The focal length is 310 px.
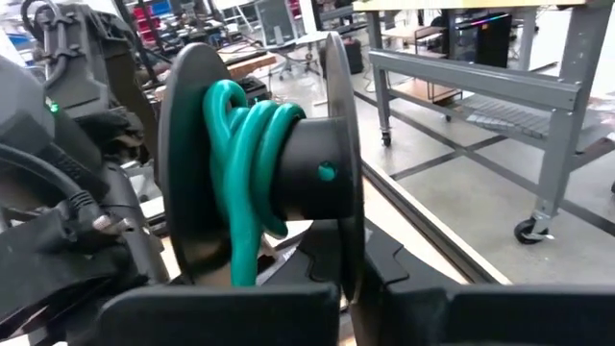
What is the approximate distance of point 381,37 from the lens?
201.9 cm

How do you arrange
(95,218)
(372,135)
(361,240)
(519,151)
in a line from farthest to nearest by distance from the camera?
1. (372,135)
2. (519,151)
3. (95,218)
4. (361,240)

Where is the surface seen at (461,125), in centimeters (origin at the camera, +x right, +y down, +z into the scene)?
(122.4, -35.9, 243.5)

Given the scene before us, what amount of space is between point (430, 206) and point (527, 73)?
31.08 inches

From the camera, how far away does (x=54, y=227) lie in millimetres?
139

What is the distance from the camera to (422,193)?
5.946 feet

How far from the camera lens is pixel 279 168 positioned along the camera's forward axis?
92mm

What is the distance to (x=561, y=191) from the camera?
1190 millimetres

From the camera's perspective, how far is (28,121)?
154 millimetres

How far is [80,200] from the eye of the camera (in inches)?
6.52

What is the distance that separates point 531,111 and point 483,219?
0.538m

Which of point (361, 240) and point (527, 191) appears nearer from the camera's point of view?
point (361, 240)

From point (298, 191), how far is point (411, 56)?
1.879 metres

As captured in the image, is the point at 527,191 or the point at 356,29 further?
the point at 356,29

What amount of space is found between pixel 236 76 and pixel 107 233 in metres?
2.068

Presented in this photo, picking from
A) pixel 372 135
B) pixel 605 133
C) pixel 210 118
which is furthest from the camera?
pixel 372 135

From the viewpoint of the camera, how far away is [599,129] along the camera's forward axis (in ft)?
3.837

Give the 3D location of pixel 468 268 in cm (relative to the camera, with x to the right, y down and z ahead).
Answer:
(22.1, 13.3, 42.1)

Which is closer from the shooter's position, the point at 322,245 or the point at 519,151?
the point at 322,245

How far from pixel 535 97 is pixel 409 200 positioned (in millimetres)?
897

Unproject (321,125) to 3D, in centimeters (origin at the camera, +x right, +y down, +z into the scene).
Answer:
(0.5, -1.4, 9.7)

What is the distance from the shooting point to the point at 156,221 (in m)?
0.653

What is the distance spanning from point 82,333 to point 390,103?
3.229 m
